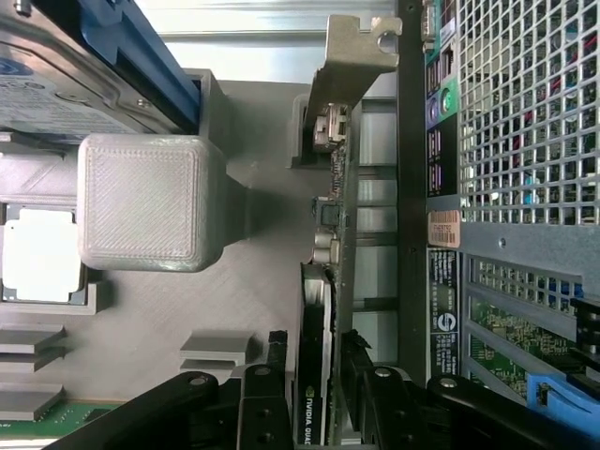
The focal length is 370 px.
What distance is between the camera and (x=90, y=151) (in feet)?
0.246

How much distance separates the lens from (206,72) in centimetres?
17.2

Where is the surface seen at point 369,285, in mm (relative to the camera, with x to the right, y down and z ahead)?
(42, 33, 221)

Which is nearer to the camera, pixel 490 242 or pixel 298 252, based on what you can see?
pixel 490 242

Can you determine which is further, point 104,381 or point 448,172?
point 104,381

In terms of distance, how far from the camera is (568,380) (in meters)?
0.097

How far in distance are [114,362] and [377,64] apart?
0.211 m

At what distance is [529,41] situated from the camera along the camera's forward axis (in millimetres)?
115

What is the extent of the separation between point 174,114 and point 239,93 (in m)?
0.073

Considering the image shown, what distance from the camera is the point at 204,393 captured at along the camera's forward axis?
0.305 feet

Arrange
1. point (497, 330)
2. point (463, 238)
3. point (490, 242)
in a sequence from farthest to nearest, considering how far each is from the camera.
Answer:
1. point (497, 330)
2. point (463, 238)
3. point (490, 242)

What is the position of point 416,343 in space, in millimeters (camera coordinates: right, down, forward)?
(67, 65, 209)

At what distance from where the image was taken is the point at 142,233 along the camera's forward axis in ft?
0.244

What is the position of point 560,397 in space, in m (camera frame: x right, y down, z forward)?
(0.069, 0.044, 0.096)

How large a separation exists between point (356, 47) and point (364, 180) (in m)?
0.129

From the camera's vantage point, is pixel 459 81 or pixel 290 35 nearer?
pixel 459 81

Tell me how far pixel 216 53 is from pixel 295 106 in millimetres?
79

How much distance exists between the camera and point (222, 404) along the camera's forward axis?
0.094m

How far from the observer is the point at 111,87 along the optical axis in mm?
113

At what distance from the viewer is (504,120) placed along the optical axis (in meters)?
0.129

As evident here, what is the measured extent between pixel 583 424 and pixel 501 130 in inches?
3.68

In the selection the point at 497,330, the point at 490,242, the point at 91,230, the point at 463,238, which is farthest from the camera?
the point at 497,330

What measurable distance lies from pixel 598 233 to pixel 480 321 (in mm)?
127
